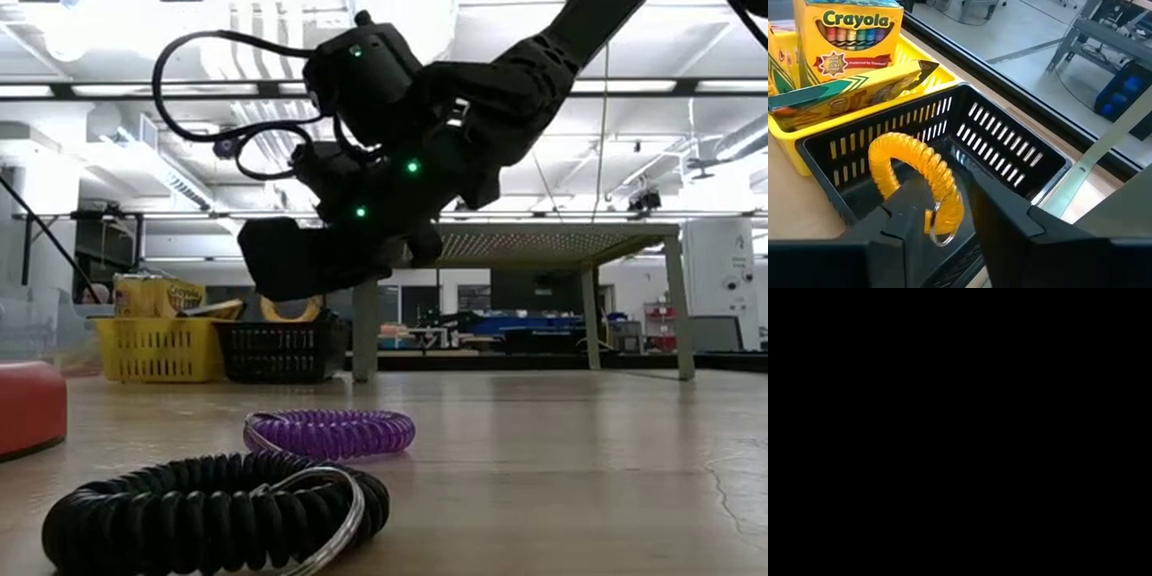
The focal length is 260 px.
Lining my fingers up with the black basket at <993, 152> takes a sideways move of 4.6cm to the right.
Only counting the approach direction, the black basket at <993, 152> is forward of the fingertip plane by 11.3cm.
